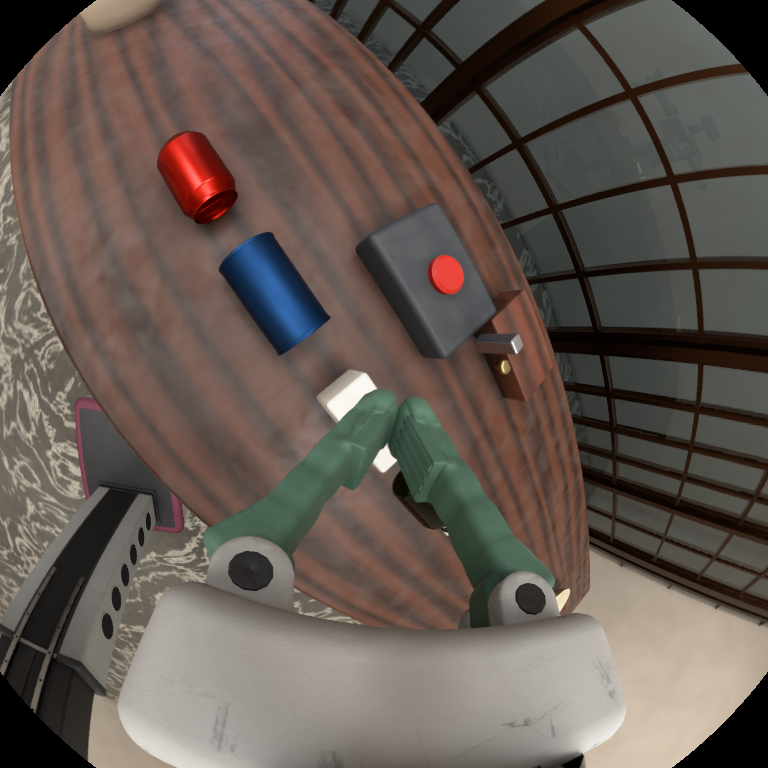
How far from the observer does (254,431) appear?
0.921 ft

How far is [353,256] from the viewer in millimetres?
304

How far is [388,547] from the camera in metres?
0.373

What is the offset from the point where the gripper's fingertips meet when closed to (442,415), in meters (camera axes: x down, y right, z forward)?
(0.026, 0.075, 0.248)

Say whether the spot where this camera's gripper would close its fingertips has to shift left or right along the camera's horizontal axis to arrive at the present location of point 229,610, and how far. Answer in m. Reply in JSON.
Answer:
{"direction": "left", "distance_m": 0.027}

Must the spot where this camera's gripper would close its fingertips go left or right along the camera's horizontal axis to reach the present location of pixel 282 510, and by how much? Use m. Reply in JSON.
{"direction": "left", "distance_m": 0.029}

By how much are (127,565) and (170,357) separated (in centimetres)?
59.2

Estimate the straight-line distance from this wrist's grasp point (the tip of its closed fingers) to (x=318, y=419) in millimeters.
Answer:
192

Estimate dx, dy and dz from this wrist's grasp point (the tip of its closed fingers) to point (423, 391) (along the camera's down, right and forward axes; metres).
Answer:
(-0.007, 0.046, 0.230)

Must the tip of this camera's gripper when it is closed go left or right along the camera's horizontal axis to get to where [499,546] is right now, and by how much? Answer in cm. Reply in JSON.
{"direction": "right", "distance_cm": 2.8}

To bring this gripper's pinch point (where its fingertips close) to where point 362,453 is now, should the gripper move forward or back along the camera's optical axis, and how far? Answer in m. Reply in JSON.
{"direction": "back", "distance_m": 0.041}

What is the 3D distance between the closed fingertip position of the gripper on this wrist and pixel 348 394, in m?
0.139

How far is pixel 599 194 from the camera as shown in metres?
0.569

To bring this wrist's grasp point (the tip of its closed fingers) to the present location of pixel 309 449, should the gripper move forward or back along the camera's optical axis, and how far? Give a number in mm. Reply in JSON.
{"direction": "forward", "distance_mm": 175}

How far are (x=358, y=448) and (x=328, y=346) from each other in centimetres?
22.7

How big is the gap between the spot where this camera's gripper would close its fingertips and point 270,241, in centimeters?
19.1

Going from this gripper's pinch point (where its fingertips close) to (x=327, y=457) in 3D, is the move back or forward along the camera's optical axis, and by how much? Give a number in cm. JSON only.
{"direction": "back", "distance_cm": 4.8}

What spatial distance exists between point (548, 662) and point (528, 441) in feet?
1.691

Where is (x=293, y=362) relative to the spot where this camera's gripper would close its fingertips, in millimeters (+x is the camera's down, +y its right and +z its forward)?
(-38, -99, 157)

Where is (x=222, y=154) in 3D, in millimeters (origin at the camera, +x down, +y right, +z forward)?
(-260, -183, 218)
